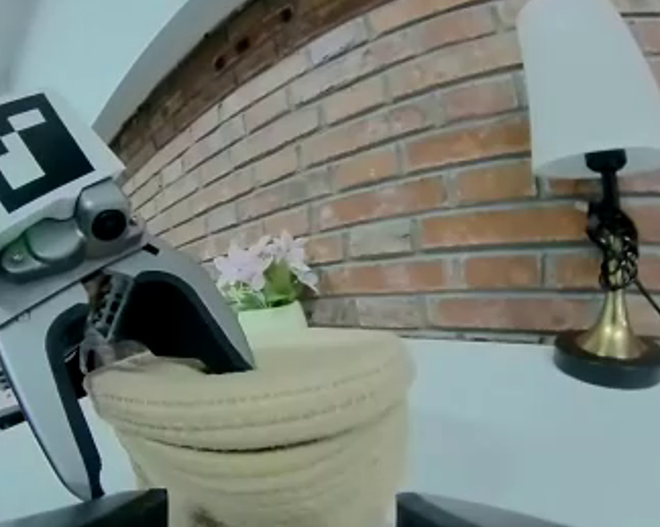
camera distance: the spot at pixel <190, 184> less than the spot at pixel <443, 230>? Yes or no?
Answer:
no
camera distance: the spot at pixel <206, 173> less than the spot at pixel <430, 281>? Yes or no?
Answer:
no
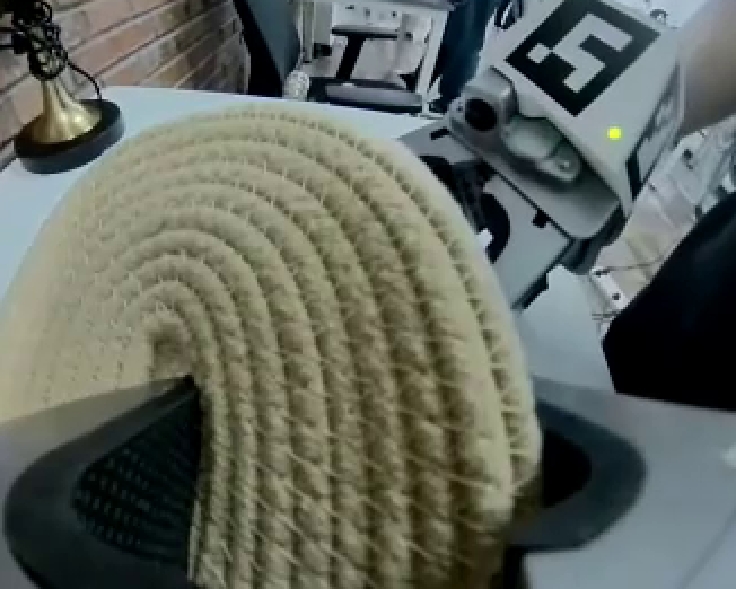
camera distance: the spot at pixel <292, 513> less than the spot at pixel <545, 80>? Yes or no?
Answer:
yes
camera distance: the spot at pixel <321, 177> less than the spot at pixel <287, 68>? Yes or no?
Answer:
yes
